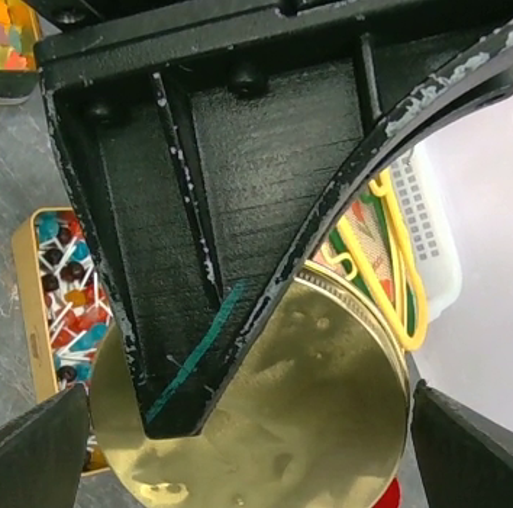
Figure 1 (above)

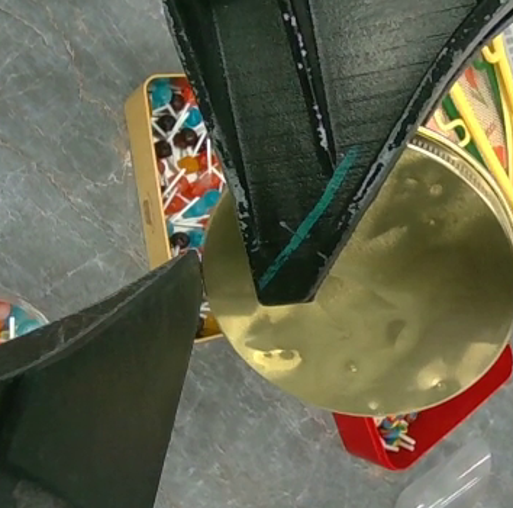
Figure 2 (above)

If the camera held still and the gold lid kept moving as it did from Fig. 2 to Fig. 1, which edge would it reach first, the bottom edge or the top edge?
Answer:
the bottom edge
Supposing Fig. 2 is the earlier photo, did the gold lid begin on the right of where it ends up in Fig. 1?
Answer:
yes
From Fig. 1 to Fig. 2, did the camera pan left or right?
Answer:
left
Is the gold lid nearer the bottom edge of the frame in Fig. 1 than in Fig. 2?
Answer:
yes
